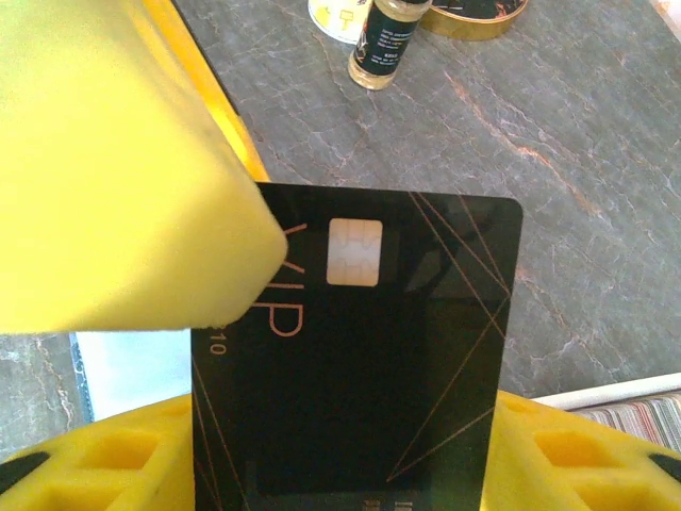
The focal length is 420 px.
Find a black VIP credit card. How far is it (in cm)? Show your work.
Pixel: (344, 398)
Endpoints: (192, 344), (499, 363)
Span in pixels = √((499 - 192)² + (363 - 344)²) = 308 px
Real span ≈ 5.4 cm
Depth = focal length · real span / span in pixels = 420 · 5.4 / 308 = 7.4 cm
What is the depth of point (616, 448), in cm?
6.6
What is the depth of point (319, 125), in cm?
31.1
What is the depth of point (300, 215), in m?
0.07
